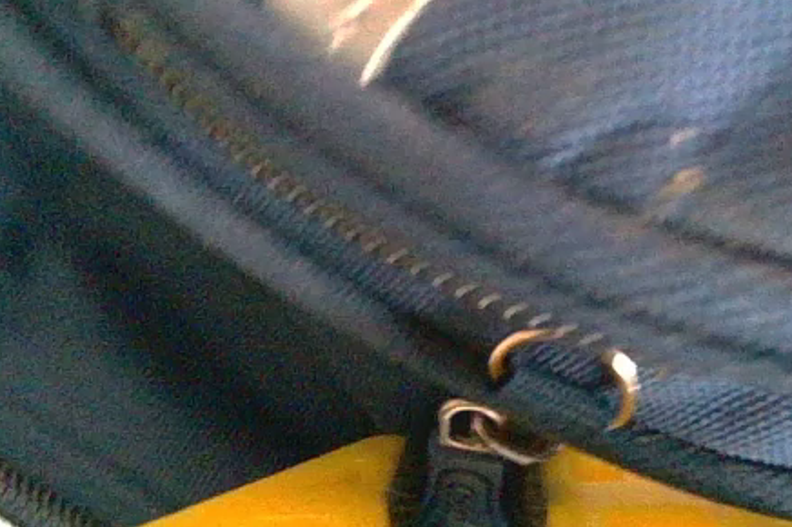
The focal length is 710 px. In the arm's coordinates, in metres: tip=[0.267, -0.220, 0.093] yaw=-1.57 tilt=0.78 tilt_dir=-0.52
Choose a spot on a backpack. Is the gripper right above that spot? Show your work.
Backpack: pixel (603, 120)
Where the gripper would land: (468, 467)
Gap right in the image ~ -0.005 m (measured parallel to the ground, though from here the point appears right of the landing spot)
Gap up in the image ~ 0.035 m
Image right, in the arm's axes = (cos(yaw), sin(yaw)) = (cos(-1.57), sin(-1.57)) = (0.001, -1.000)
Image up, in the arm's axes = (-sin(yaw), cos(yaw)) = (1.000, 0.001)
Move = gap right * image right + gap up * image up = -0.005 * (0.001, -1.000) + 0.035 * (1.000, 0.001) = (0.035, 0.005) m
Target = tip + move = (0.267, -0.220) + (0.035, 0.005) = (0.302, -0.215) m
Length of the move = sqrt(0.035**2 + 0.005**2) = 0.035 m
Lined up (within 0.02 m)? 0.035 >= 0.02, so no
